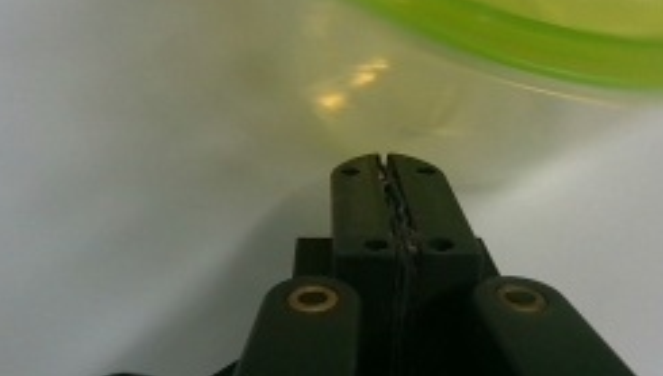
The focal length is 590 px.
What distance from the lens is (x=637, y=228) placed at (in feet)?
0.425

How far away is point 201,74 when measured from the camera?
131 mm

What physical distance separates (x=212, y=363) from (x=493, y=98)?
0.081m

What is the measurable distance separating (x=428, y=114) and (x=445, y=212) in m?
0.044

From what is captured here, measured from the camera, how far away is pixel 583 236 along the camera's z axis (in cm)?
12.7

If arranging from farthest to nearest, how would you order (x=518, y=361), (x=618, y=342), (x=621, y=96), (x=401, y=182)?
(x=621, y=96) > (x=618, y=342) > (x=401, y=182) > (x=518, y=361)

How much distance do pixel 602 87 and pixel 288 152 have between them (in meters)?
0.078

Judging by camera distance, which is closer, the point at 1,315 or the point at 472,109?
the point at 1,315

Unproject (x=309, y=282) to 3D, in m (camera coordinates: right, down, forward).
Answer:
(-0.003, 0.012, 0.075)

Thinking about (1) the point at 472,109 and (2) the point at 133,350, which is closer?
(2) the point at 133,350

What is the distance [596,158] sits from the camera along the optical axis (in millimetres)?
137

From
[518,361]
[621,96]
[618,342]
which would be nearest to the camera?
[518,361]

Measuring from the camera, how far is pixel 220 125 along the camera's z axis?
0.126m

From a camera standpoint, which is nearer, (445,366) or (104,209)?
(445,366)

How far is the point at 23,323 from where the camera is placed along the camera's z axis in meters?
0.104

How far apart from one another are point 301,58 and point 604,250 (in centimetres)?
7.7

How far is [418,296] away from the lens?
0.079 m

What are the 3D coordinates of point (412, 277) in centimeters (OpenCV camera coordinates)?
(1.1, 1.2, 7.8)

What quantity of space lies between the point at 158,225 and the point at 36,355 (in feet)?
0.102

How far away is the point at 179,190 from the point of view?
119 millimetres

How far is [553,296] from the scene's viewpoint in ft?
0.243

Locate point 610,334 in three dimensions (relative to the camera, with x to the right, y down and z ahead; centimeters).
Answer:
(5.6, 2.9, 11.8)
